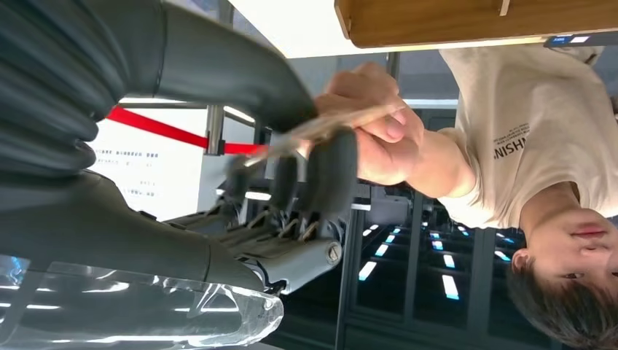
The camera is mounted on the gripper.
The surface at (527, 17) has a depth from the camera of 18 cm.
Out of the surface at (430, 117) and the surface at (551, 14), closest to the camera is the surface at (551, 14).
From the viewpoint of this photo, the surface at (532, 139) is 68 cm away.
The z-distance from the camera to the surface at (462, 135) is 75 cm.
Taking depth into account, the surface at (527, 17) and the surface at (534, 50) are 69 cm apart.
Relative to the camera, the surface at (522, 55) sits at a depth of 71 cm.
From where the picture was taken, the surface at (534, 50) is about 71 cm away.
Going straight from the surface at (551, 14) to the surface at (430, 117) covers 326 cm.
